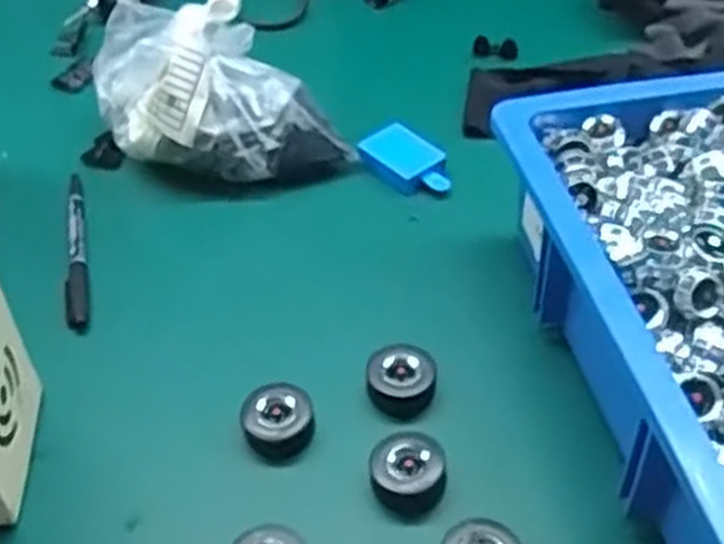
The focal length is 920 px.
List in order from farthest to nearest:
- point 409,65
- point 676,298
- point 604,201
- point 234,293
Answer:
point 409,65
point 234,293
point 604,201
point 676,298

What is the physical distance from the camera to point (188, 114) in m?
0.588

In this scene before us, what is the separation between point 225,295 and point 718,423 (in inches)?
11.39

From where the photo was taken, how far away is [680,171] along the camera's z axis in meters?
0.505

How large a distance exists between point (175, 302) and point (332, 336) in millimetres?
98

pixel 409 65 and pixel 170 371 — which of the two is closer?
pixel 170 371

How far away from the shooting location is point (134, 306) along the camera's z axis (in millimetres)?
550

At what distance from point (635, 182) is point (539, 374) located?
0.379 ft

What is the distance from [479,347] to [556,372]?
0.045 meters

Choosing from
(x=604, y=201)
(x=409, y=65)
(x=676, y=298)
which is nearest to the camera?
(x=676, y=298)

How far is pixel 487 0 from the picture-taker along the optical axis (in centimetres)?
80.2

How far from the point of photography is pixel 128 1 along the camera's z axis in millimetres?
629

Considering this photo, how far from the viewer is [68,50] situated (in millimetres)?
748

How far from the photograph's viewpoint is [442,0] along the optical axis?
80.2 centimetres

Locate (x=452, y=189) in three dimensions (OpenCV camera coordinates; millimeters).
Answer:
(61, -55, 615)

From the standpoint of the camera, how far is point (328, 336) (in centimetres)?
53.5

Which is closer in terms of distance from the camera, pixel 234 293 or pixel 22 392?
pixel 22 392

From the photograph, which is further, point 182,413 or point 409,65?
point 409,65

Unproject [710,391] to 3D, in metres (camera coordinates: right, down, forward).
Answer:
(0.155, 0.053, 0.411)

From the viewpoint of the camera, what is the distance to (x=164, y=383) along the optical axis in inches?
20.08

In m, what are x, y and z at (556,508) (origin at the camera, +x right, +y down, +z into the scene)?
(0.095, 0.115, 0.451)

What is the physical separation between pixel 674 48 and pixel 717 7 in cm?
7.3

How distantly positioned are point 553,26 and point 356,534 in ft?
1.678
